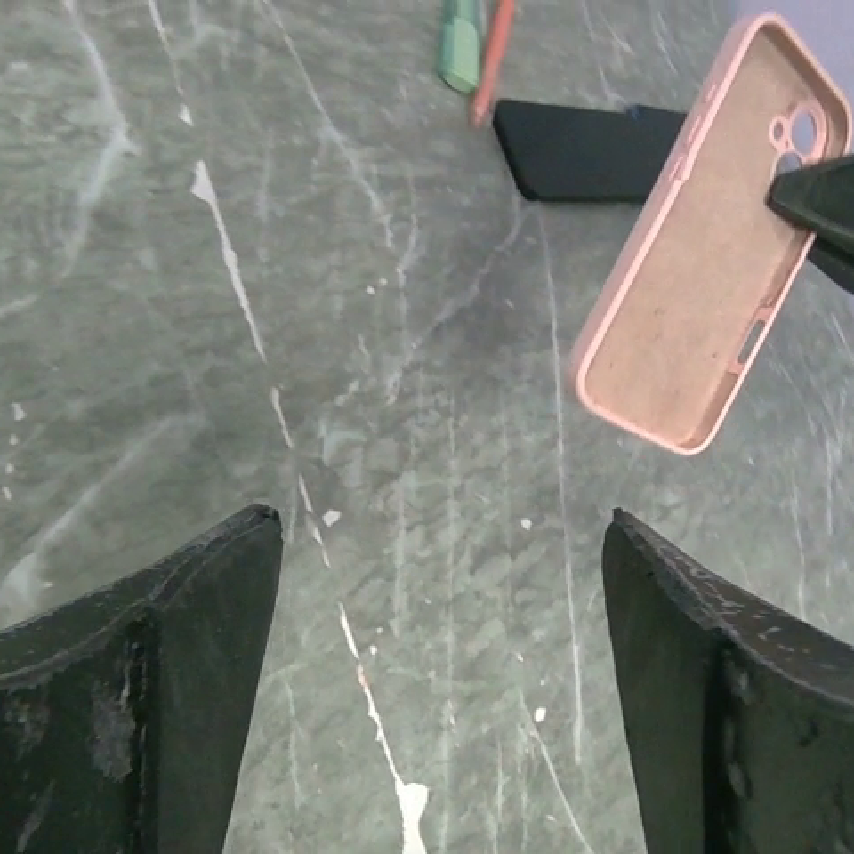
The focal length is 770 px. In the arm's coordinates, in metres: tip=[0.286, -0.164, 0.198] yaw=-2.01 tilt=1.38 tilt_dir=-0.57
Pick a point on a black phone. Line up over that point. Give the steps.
Black phone: pixel (588, 155)
Where the gripper would land: (170, 651)
Gap right in the image ≈ 0.213 m
Gap up in the image ≈ 0.356 m
Image right, in the arm's axes = (cos(yaw), sin(yaw)) = (cos(-2.01), sin(-2.01)) = (-0.425, -0.905)
Image up, in the arm's axes = (-sin(yaw), cos(yaw)) = (0.905, -0.425)
Move = gap right * image right + gap up * image up = 0.213 * (-0.425, -0.905) + 0.356 * (0.905, -0.425) = (0.232, -0.344) m
Goal = tip + move = (0.286, -0.164) + (0.232, -0.344) = (0.518, -0.508) m
Length of the move = sqrt(0.232^2 + (-0.344)^2) = 0.415 m
Lined up to begin with (within 0.02 m)? 0.415 >= 0.02, so no
